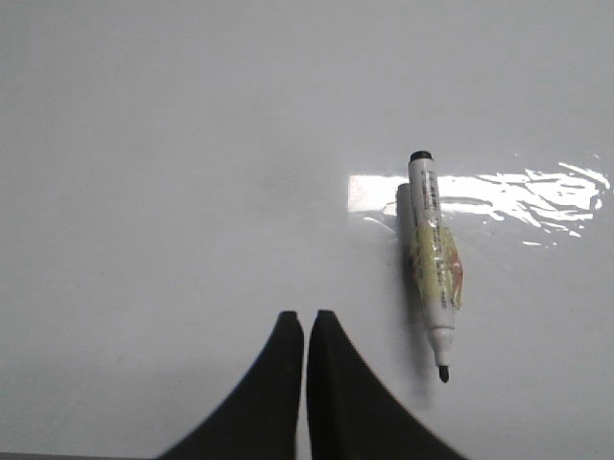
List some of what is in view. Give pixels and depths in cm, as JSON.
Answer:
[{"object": "board", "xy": [174, 144], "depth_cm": 31.4}, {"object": "white marker", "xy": [432, 260], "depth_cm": 25.8}]

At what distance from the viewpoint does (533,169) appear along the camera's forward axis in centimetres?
31.2

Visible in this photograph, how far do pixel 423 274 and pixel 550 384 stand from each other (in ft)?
0.30

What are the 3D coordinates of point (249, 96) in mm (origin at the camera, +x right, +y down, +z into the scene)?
(-40, -80, 331)

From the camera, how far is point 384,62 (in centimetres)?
34.6

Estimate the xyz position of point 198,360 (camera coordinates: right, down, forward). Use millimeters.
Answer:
(-60, 82, 260)

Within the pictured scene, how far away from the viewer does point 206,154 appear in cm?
31.2

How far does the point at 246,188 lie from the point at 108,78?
0.13 meters

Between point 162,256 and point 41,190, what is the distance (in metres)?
0.09

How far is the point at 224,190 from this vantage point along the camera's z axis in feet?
0.99

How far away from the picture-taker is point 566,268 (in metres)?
0.29

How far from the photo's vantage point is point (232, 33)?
13.93 inches

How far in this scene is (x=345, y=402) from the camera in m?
0.07

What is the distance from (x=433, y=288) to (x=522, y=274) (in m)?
0.07

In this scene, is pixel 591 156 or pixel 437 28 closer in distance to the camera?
pixel 591 156

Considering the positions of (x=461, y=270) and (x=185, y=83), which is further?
(x=185, y=83)

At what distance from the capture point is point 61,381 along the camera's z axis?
25.4cm
